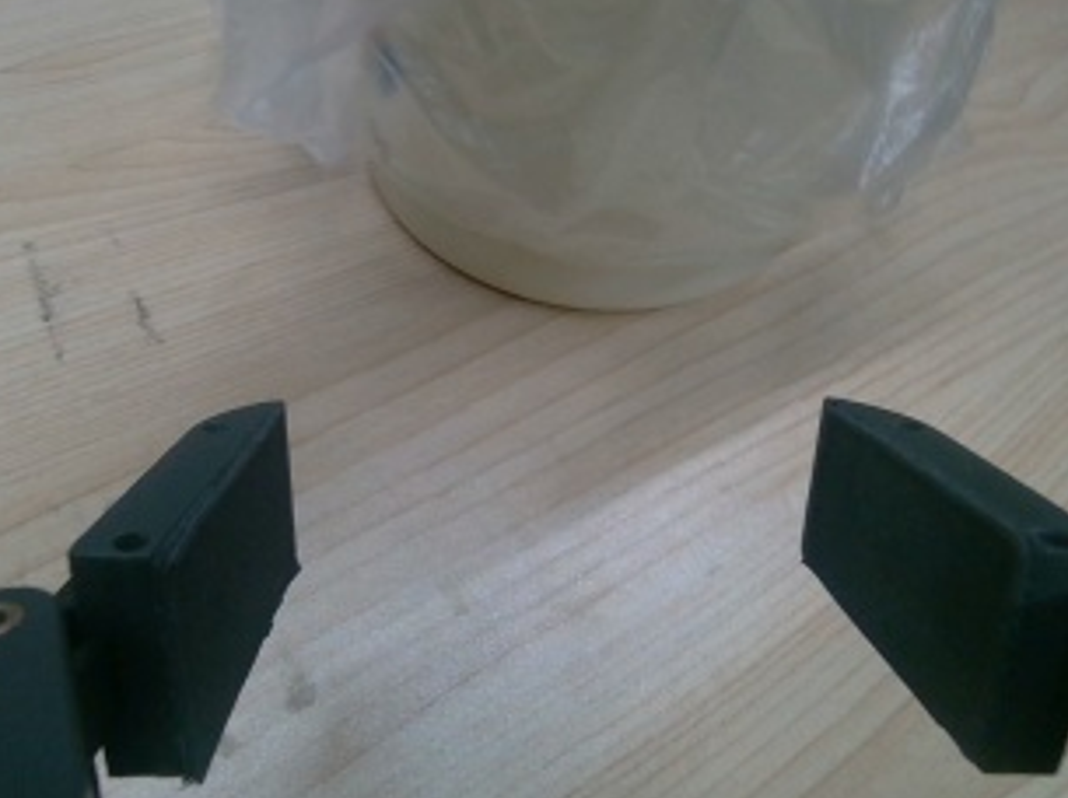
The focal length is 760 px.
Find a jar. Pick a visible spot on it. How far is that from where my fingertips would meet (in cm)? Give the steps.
Where the fingertips would meet: at (537, 456), depth ≈ 11.4 cm
Jar: at (607, 197), depth ≈ 15.4 cm
Forward = object depth − fingertip depth = 15.4 − 11.4 = 4.0 cm
Right of the fingertips ≈ 1.8 cm
Down from the fingertips ≈ -5.0 cm
Total distance = √(forward² + right² + down²) = √(4.0² + 1.8² + (-5.0)²) = 6.7 cm
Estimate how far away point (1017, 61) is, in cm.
27.8
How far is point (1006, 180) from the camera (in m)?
0.241
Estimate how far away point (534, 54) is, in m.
0.135
